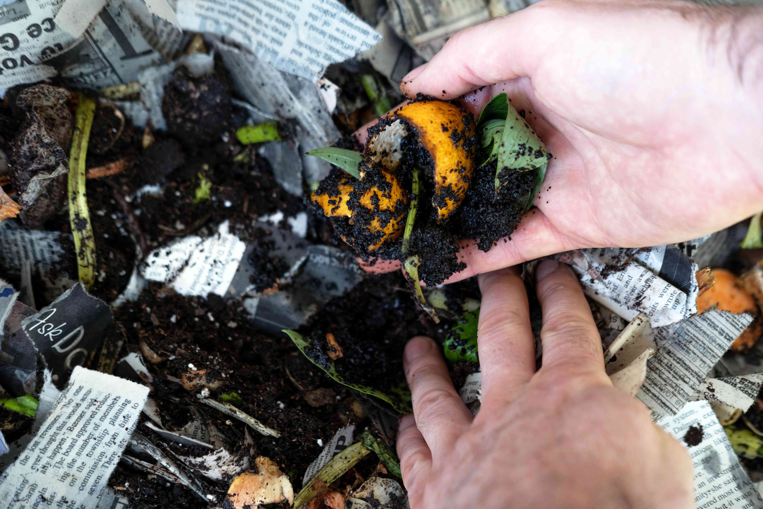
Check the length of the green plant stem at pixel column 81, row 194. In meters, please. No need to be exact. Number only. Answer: 0.10
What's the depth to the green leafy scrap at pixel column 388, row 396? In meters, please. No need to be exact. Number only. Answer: 0.26
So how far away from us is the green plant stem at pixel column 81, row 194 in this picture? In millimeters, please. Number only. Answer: 268
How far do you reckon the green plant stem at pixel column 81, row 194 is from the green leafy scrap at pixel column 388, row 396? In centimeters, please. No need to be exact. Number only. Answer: 19
